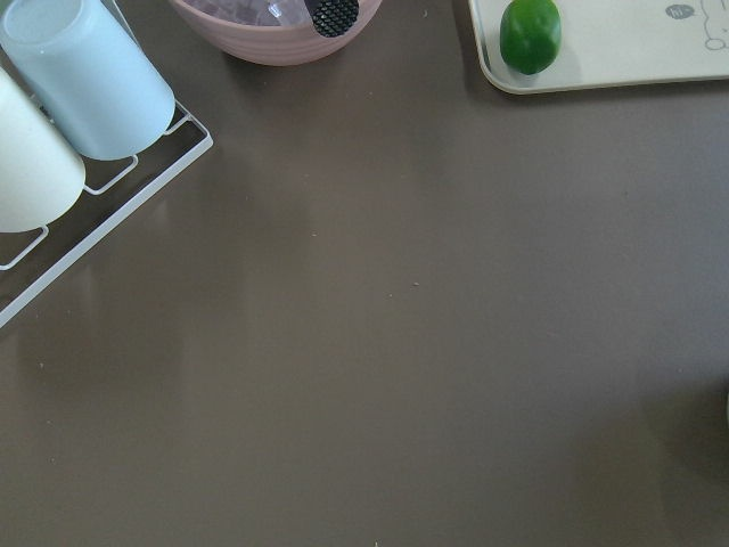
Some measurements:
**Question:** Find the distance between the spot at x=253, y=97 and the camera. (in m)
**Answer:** Around 0.454 meters.

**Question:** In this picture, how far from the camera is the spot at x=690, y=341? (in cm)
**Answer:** Around 41.6 centimeters.

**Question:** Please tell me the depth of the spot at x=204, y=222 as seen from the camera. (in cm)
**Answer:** Around 42.4 centimeters.

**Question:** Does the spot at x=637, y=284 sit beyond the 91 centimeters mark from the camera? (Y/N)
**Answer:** N.

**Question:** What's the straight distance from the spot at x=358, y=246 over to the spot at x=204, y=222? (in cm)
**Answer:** Around 12.5 centimeters.

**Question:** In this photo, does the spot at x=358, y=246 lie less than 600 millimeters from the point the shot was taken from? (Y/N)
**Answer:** Y.

